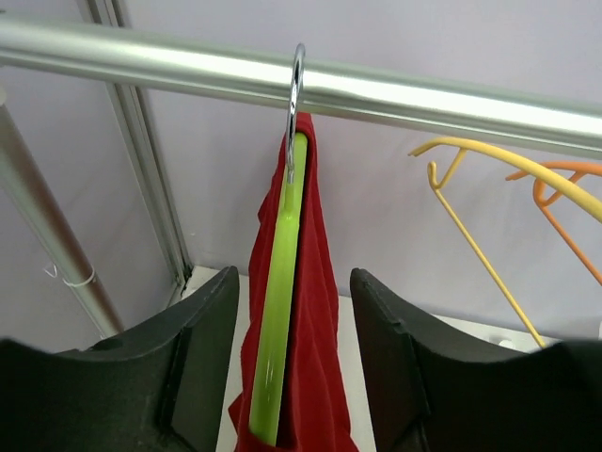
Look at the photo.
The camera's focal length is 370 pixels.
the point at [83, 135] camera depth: 383 millimeters
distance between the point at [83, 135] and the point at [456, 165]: 417 millimeters
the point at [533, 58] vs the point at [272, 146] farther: the point at [272, 146]
